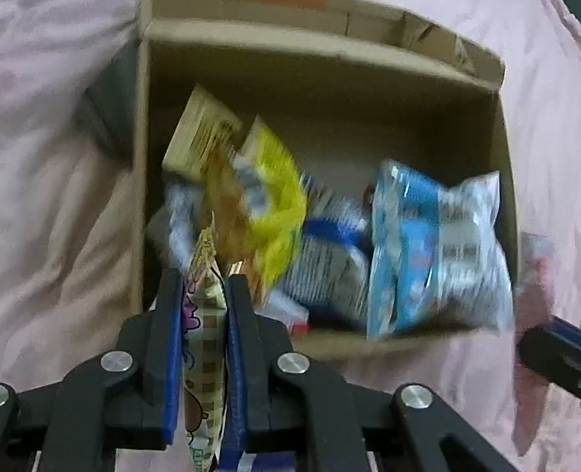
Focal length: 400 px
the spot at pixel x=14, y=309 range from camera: 23.3cm
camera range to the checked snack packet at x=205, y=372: 10.8cm
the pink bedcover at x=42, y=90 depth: 29.8cm
